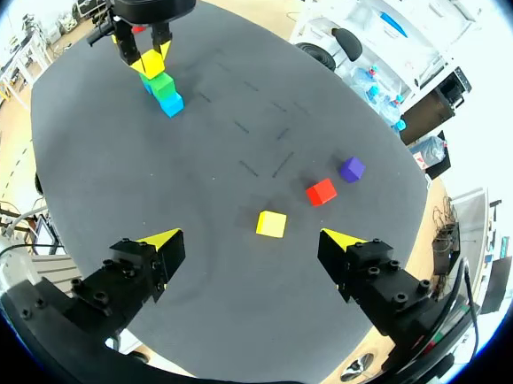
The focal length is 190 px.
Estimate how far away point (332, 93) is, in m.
0.379
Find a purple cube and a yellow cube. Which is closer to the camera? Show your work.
Purple cube: at (352, 170), depth ≈ 28.2 cm
Yellow cube: at (271, 225), depth ≈ 23.1 cm
Depths: 23.1 < 28.2
Closer to the camera: yellow cube
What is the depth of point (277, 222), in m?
0.234
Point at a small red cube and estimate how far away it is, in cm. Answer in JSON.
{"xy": [320, 194], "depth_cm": 25.7}
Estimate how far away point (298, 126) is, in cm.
32.7
